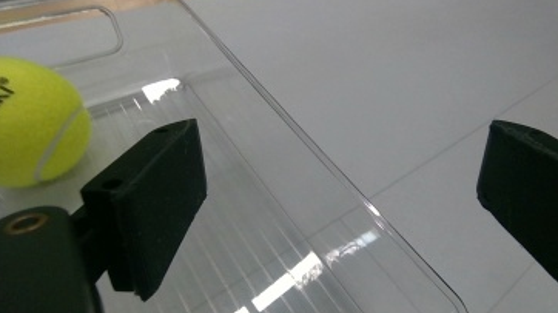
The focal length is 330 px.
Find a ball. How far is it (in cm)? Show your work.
Pixel: (33, 124)
Edges: (43, 67), (43, 182)
Size in the image = 182 − 67 = 115 px
Actual size ≈ 5.9 cm
Depth = focal length × actual size / size in the image = 330 × 5.9 / 115 = 16.9 cm
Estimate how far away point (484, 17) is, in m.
0.408
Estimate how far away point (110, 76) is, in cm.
24.5
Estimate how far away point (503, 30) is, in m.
0.394
